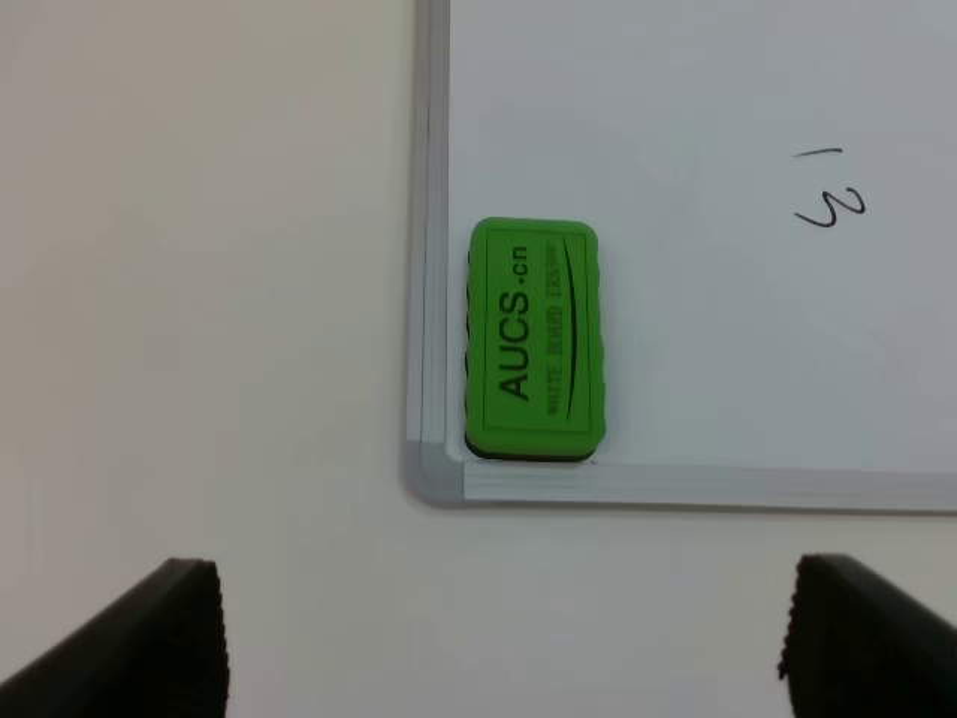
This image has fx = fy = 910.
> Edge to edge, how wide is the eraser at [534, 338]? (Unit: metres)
0.056
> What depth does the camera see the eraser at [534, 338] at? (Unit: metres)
0.385
